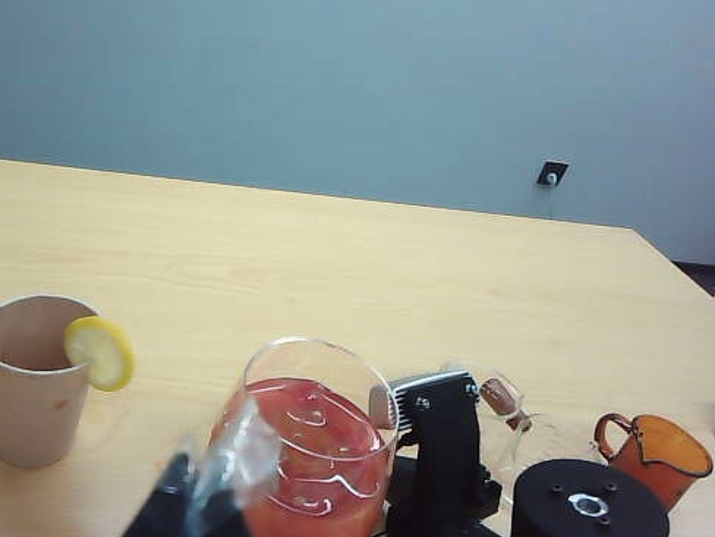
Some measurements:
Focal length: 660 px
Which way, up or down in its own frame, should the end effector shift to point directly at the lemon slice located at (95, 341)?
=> Move the gripper down.
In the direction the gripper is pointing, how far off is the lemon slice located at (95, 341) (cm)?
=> 24.3 centimetres ahead.
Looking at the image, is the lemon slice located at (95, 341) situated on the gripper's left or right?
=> Pretty sure it's left.
